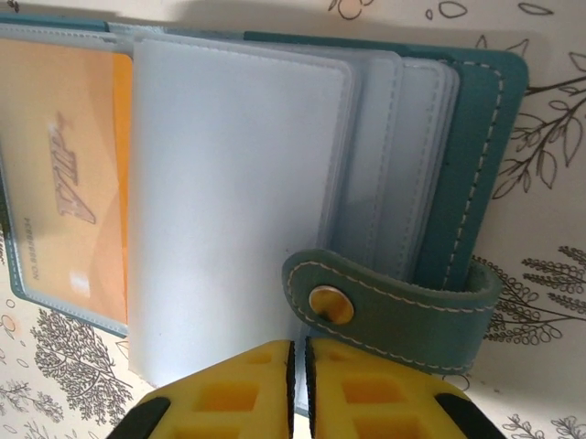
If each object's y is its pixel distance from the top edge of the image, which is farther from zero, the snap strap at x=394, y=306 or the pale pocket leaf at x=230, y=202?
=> the snap strap
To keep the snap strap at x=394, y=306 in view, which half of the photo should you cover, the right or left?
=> left
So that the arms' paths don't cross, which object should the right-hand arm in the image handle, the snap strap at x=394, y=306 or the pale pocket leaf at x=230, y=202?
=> the snap strap
